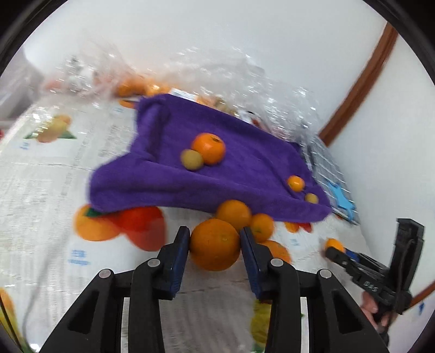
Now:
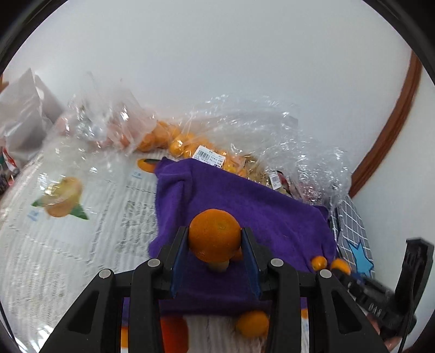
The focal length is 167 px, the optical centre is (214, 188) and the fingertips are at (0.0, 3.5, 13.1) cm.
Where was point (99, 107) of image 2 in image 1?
[89, 59]
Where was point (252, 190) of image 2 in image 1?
[223, 121]
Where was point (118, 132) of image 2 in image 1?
[103, 78]
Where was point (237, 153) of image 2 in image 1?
[208, 94]
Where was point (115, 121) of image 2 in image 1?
[101, 71]
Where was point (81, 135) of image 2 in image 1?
[70, 86]
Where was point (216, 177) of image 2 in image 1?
[189, 108]
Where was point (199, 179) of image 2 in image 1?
[174, 110]
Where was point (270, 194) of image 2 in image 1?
[240, 124]
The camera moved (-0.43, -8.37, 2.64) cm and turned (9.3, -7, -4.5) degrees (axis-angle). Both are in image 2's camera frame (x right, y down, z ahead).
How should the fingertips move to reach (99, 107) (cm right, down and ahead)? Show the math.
In image 1: (89, 59)
Lens distortion: too large to triangulate
Depth: about 18.9 cm
Right of the camera: about -17.6 cm
Down from the camera: about -12.3 cm
From the fingertips = (right, down, depth) - fingertips = (-17.6, -12.3, 18.9) - (0.0, 3.5, 13.1) = (-17.6, -15.8, 5.8) cm
Between the fingers? no
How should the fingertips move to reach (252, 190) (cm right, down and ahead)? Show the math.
In image 1: (223, 121)
Lens distortion: too large to triangulate
Depth: about 29.8 cm
Right of the camera = (x - centre x) * depth / focal length = (252 - 214) * 29.8 / 167 = 6.8 cm
Down from the camera = (y - centre y) * depth / focal length = (190 - 188) * 29.8 / 167 = 0.4 cm
From the fingertips = (right, down, depth) - fingertips = (6.8, 0.4, 29.8) - (0.0, 3.5, 13.1) = (6.8, -3.1, 16.7) cm
Between the fingers? no
